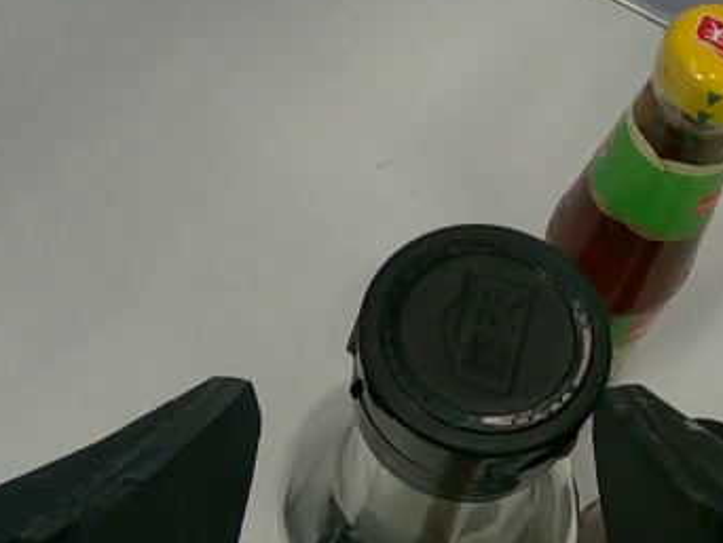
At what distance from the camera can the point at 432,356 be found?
95 millimetres

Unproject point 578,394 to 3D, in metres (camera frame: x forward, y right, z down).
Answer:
(0.094, 0.025, 0.014)

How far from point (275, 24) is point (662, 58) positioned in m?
0.286

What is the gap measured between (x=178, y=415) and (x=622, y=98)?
37.5 cm

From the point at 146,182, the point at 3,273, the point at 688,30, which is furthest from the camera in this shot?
the point at 146,182

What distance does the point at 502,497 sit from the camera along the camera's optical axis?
107mm

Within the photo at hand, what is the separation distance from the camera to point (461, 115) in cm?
42.9

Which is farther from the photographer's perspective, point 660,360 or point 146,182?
point 146,182

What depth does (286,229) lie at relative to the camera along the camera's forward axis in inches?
15.43

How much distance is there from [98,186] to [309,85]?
0.116 metres

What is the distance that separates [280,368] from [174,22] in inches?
8.16

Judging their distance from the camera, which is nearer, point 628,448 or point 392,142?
point 628,448

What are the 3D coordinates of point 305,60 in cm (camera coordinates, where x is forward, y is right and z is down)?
(44.3, -2.8, -11.0)

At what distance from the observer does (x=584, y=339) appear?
0.097 meters

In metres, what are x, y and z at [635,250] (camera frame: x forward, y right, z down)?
(0.254, 0.086, -0.007)

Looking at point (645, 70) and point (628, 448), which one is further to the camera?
point (645, 70)

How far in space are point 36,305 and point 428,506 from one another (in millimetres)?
298

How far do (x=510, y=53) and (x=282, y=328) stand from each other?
0.203m

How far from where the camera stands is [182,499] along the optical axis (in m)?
0.113

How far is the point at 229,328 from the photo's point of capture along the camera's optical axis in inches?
14.43

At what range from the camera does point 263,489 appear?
0.332 meters

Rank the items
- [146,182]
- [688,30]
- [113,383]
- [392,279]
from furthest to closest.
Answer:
[146,182] > [113,383] > [688,30] > [392,279]

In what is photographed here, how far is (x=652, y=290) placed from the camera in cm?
26.9
